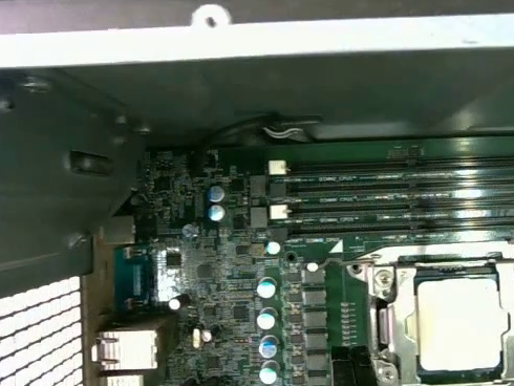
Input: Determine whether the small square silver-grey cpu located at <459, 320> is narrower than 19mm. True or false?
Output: False.
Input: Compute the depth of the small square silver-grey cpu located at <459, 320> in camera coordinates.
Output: Around 19.9cm.
